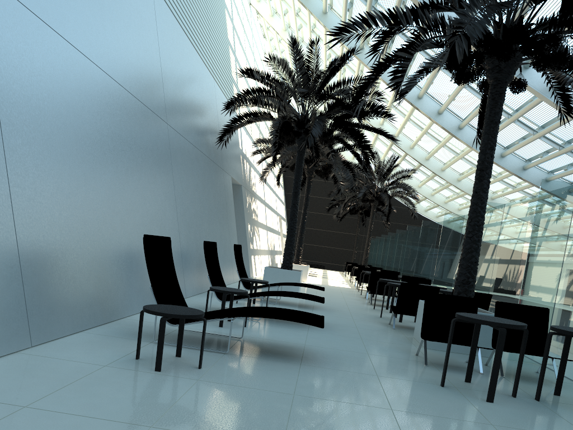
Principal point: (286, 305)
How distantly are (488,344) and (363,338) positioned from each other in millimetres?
1826

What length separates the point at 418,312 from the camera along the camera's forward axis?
8.11 m

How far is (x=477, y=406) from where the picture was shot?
177 inches

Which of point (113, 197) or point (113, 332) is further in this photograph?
point (113, 197)

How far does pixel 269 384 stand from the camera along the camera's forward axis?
429 centimetres

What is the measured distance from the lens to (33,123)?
479 cm

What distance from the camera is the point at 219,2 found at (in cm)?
1565

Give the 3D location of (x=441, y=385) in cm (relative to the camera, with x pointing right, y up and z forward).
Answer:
(161, -83, 508)

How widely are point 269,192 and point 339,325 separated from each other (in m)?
19.4

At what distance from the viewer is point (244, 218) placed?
17378 millimetres

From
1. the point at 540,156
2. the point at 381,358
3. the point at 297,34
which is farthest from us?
the point at 297,34

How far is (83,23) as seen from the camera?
6.03 meters

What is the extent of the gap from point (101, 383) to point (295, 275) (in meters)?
9.55

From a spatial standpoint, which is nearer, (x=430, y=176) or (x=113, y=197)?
(x=113, y=197)

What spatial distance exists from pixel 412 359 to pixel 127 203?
4500 millimetres

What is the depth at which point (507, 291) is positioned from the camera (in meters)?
8.93

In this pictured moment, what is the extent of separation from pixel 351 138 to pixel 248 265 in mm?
6309

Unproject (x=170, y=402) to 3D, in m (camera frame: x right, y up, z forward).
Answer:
(-0.83, -0.70, 3.51)

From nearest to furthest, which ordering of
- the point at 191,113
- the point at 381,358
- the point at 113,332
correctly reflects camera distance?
the point at 113,332 → the point at 381,358 → the point at 191,113

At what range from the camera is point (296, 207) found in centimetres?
1342

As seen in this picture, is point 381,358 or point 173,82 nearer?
point 381,358

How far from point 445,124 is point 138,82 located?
1395 centimetres

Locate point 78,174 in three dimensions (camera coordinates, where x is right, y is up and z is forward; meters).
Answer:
(-2.39, 1.50, 5.58)
